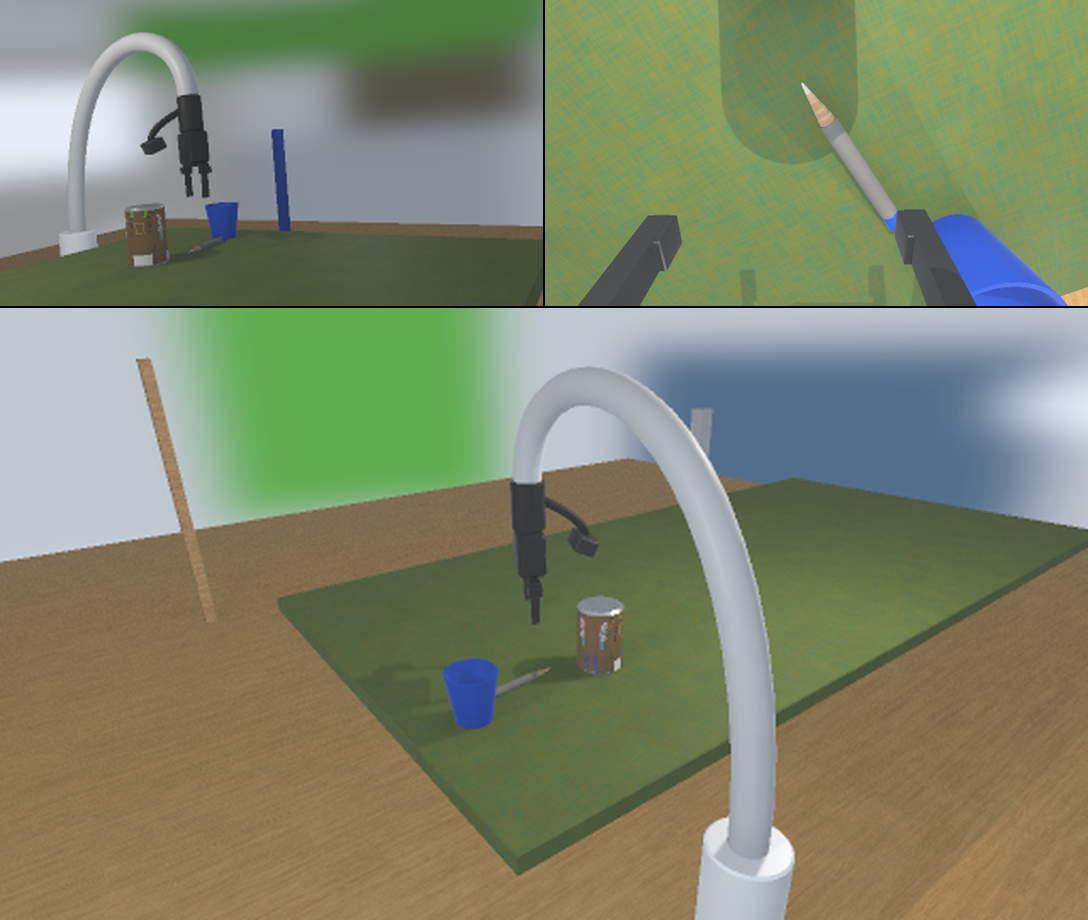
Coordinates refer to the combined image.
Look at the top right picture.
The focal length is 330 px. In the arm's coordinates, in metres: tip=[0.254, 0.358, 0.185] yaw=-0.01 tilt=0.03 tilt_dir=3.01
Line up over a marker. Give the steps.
Marker: pixel (853, 160)
Spot straight below the gripper: (806, 120)
Gap right in the picture ≈ 0.031 m
Gap up in the picture ≈ -0.023 m
Picture right, in the arm's axes = (cos(yaw), sin(yaw)) = (cos(-0.01), sin(-0.01)) = (1.000, -0.010)
Picture up, in the arm's axes = (-sin(yaw), cos(yaw)) = (0.010, 1.000)
Move = gap right × picture right + gap up × picture up = 0.031 × (1.000, -0.010) + (-0.023) × (0.010, 1.000) = (0.031, -0.023) m
Target = tip + move = (0.254, 0.358) + (0.031, -0.023) = (0.285, 0.335) m
Distance to move = √(0.031² + (-0.023)²) = 0.039 m
Lined up before moving (within 0.02 m)? 0.039 ≥ 0.02, so no
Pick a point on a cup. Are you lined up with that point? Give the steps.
Cup: pixel (998, 271)
Spot straight below the gripper: (806, 120)
Gap right in the picture ≈ 0.109 m
Gap up in the picture ≈ -0.064 m
Picture right, in the arm's axes = (cos(yaw), sin(yaw)) = (cos(-0.01), sin(-0.01)) = (1.000, -0.010)
Picture up, in the arm's axes = (-sin(yaw), cos(yaw)) = (0.010, 1.000)
Move = gap right × picture right + gap up × picture up = 0.109 × (1.000, -0.010) + (-0.064) × (0.010, 1.000) = (0.108, -0.065) m
Target = tip + move = (0.254, 0.358) + (0.108, -0.065) = (0.362, 0.293) m
Distance to move = √(0.108² + (-0.065)²) = 0.126 m
Lined up (within 0.02 m)? 0.126 ≥ 0.02, so no
